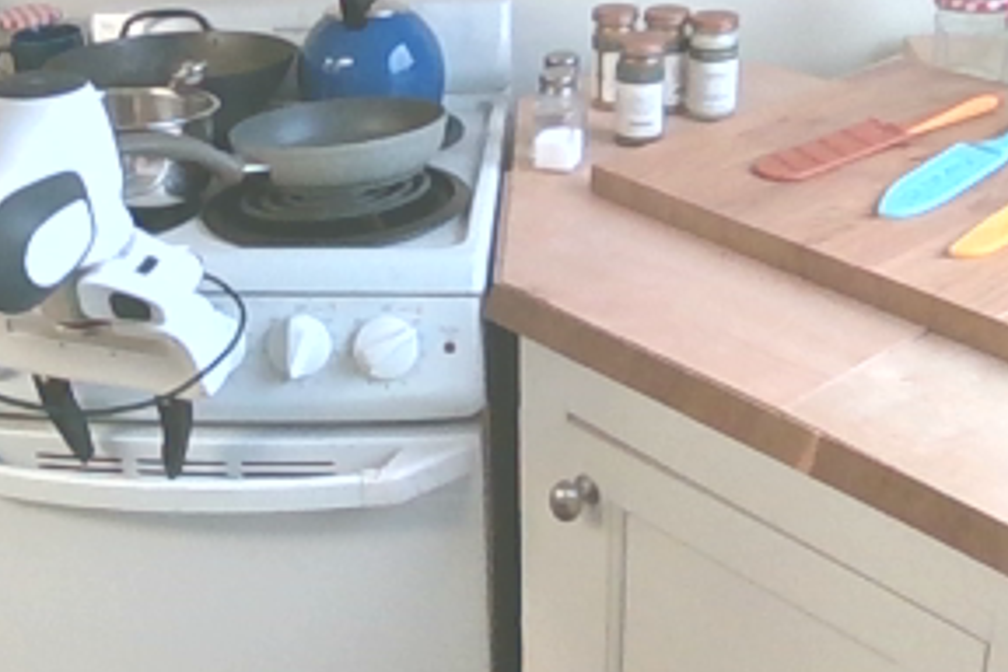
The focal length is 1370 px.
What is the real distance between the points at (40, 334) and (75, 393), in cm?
7.5
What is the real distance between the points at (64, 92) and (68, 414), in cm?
30.3
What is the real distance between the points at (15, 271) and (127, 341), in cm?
17.1
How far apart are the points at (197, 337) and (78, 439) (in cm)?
18.5
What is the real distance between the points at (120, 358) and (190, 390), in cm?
6.0
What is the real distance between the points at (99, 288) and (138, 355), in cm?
7.3
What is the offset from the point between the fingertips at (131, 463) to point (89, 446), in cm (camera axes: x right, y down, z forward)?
-3.6, -1.2, 1.2
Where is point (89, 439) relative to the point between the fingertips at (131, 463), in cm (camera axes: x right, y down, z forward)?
-3.6, -1.8, 1.1
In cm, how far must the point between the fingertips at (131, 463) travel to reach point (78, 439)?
4.7
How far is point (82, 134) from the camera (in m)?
0.93
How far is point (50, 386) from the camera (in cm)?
109.2
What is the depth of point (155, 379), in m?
1.03
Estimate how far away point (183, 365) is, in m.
1.01
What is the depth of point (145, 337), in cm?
101.2
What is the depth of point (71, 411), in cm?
110.3
